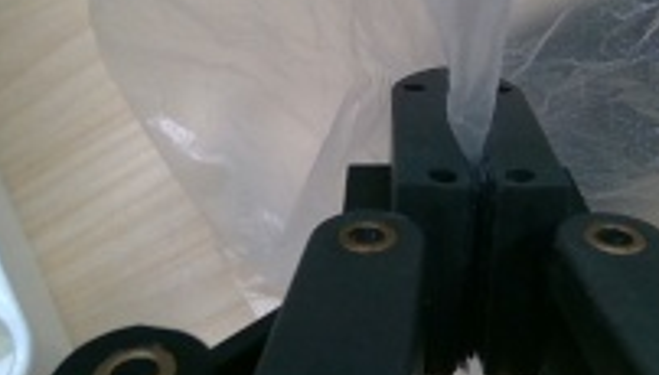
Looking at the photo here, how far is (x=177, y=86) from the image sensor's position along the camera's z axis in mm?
208

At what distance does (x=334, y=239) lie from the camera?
0.077 metres

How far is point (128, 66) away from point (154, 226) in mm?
50

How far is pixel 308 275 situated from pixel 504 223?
25mm

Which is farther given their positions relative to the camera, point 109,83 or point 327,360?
point 109,83

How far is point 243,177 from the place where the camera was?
202 mm

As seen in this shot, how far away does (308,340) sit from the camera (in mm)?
62

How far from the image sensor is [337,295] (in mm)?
68

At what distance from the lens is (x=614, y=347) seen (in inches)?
2.38

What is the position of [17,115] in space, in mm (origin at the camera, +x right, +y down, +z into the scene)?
(-93, -22, 223)

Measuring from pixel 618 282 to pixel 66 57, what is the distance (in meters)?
0.205

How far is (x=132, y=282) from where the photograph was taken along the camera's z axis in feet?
0.648

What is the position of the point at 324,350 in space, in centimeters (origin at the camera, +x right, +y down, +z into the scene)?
(0.0, 1.4, 6.1)

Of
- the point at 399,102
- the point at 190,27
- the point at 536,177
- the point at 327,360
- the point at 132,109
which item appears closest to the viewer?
the point at 327,360

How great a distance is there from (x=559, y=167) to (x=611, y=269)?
0.062ft

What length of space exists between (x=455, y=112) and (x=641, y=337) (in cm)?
5.0

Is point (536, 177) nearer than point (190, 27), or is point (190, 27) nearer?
point (536, 177)

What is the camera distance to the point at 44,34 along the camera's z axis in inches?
9.33

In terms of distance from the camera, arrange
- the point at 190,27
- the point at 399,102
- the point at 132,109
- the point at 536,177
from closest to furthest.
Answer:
the point at 536,177 → the point at 399,102 → the point at 190,27 → the point at 132,109

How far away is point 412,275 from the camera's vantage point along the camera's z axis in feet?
0.230

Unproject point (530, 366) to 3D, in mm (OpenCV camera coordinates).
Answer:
(24, 22, 86)

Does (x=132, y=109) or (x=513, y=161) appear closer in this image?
(x=513, y=161)
